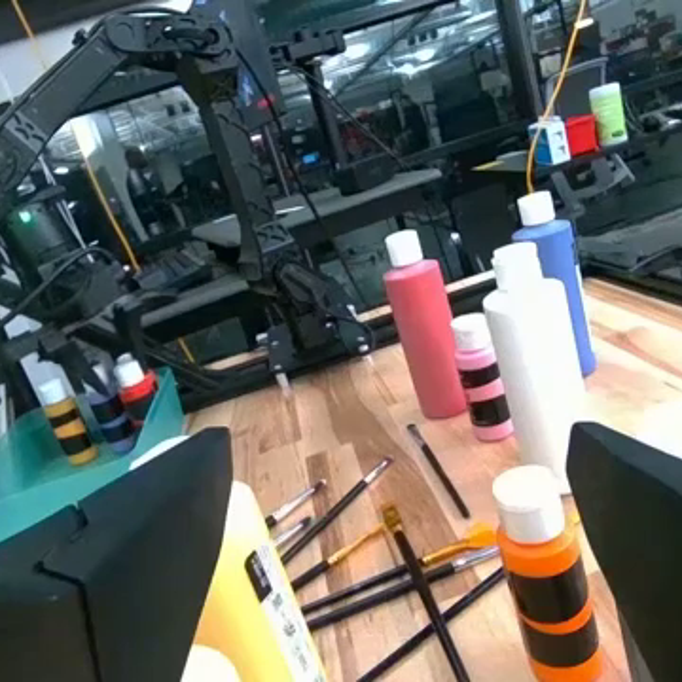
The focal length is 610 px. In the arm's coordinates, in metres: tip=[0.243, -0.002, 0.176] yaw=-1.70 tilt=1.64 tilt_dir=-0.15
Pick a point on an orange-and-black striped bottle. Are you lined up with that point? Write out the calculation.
Orange-and-black striped bottle: at (537, 537)
Where the gripper would land if it went straight down: below the image
Gap right in the image ~ 0.031 m
Gap up in the image ~ 0.116 m
Image right, in the arm's axes = (cos(yaw), sin(yaw)) = (cos(-1.70), sin(-1.70)) = (-0.129, -0.992)
Image up, in the arm's axes = (-sin(yaw), cos(yaw)) = (0.992, -0.129)
Move = gap right * image right + gap up * image up = 0.031 * (-0.129, -0.992) + 0.116 * (0.992, -0.129) = (0.111, -0.046) m
Goal = tip + move = (0.243, -0.002) + (0.111, -0.046) = (0.354, -0.048) m
Length of the move = sqrt(0.111**2 + (-0.046)**2) = 0.120 m
Lined up (within 0.02 m)? 0.120 >= 0.02, so no
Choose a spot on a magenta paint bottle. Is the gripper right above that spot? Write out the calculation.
Magenta paint bottle: at (482, 389)
Where the gripper would land if it went straight down: below the image
Gap right in the image ~ 0.046 m
Gap up in the image ~ 0.345 m
Image right, in the arm's axes = (cos(yaw), sin(yaw)) = (cos(-1.70), sin(-1.70)) = (-0.129, -0.992)
Image up, in the arm's axes = (-sin(yaw), cos(yaw)) = (0.992, -0.129)
Move = gap right * image right + gap up * image up = 0.046 * (-0.129, -0.992) + 0.345 * (0.992, -0.129) = (0.336, -0.090) m
Goal = tip + move = (0.243, -0.002) + (0.336, -0.090) = (0.579, -0.092) m
Length of the move = sqrt(0.336**2 + (-0.090)**2) = 0.348 m
Lined up (within 0.02 m)? 0.348 >= 0.02, so no
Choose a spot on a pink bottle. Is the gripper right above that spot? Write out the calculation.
Pink bottle: at (413, 285)
Where the gripper would land if it went straight down: below the image
Gap right in the image ~ 0.021 m
Gap up in the image ~ 0.405 m
Image right, in the arm's axes = (cos(yaw), sin(yaw)) = (cos(-1.70), sin(-1.70)) = (-0.129, -0.992)
Image up, in the arm's axes = (-sin(yaw), cos(yaw)) = (0.992, -0.129)
Move = gap right * image right + gap up * image up = 0.021 * (-0.129, -0.992) + 0.405 * (0.992, -0.129) = (0.399, -0.073) m
Goal = tip + move = (0.243, -0.002) + (0.399, -0.073) = (0.642, -0.075) m
Length of the move = sqrt(0.399**2 + (-0.073)**2) = 0.406 m
Lined up (within 0.02 m)? 0.406 >= 0.02, so no
